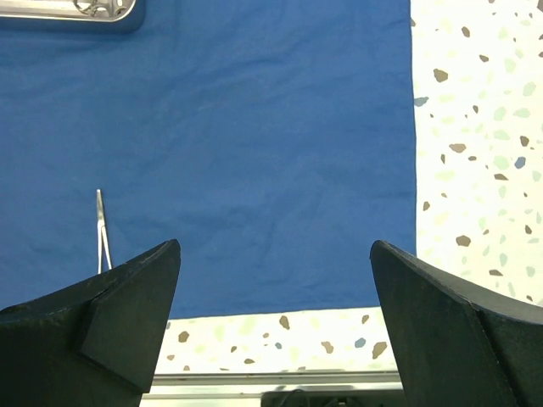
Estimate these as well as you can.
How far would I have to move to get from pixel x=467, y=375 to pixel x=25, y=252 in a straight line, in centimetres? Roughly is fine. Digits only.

47

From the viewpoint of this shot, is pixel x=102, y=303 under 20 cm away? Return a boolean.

True

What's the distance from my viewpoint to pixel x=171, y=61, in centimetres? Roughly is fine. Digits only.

38

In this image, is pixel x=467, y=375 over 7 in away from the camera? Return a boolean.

False

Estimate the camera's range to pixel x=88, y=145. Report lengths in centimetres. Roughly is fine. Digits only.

39

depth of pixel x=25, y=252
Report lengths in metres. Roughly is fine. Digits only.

0.39

